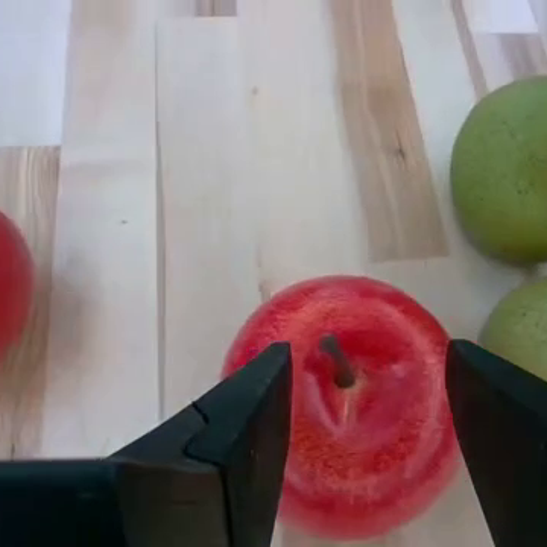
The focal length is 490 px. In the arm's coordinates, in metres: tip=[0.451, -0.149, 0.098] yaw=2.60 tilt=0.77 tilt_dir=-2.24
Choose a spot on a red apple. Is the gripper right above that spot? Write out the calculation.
Red apple: at (350, 403)
Spot straight below the gripper: (347, 390)
Offset right in the picture ≈ 0.001 m
Offset up in the picture ≈ -0.003 m
Picture right, in the arm's axes = (cos(yaw), sin(yaw)) = (cos(2.60), sin(2.60)) = (-0.857, 0.516)
Picture up, in the arm's axes = (-sin(yaw), cos(yaw)) = (-0.516, -0.857)
Move = offset right * picture right + offset up * picture up = 0.001 * (-0.857, 0.516) + (-0.003) * (-0.516, -0.857) = (0.001, 0.003) m
Target = tip + move = (0.451, -0.149) + (0.001, 0.003) = (0.452, -0.146) m
Distance to move = sqrt(0.001^2 + 0.003^2) = 0.003 m
Lined up (within 0.02 m)? 0.003 < 0.02, so yes
